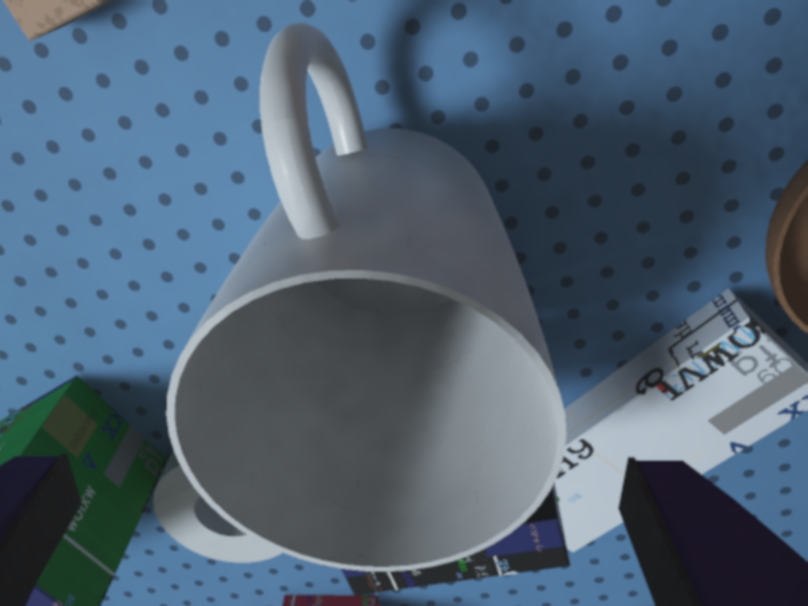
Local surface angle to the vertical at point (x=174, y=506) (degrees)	90 degrees
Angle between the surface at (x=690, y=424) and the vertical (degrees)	90 degrees
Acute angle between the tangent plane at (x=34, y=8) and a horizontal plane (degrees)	0 degrees
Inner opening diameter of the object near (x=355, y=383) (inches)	3.5 inches
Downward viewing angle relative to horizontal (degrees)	58 degrees
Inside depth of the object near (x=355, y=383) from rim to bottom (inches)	4.5 inches
